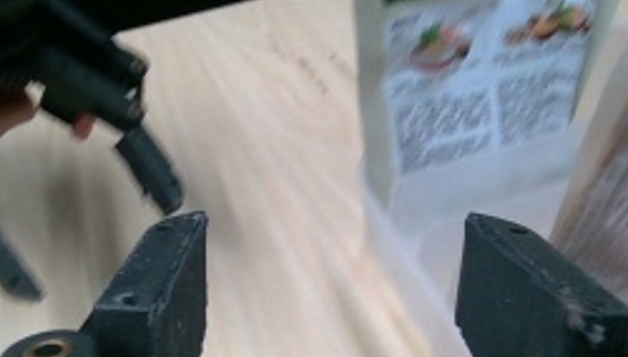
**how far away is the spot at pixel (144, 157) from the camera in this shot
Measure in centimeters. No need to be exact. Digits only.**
23

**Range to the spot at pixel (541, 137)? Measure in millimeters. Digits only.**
269

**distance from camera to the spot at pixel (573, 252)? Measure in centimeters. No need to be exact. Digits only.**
17

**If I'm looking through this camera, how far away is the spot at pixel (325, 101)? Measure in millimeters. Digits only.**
382

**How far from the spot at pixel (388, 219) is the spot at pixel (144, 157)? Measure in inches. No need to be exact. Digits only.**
4

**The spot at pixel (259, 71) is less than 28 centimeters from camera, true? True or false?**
False.

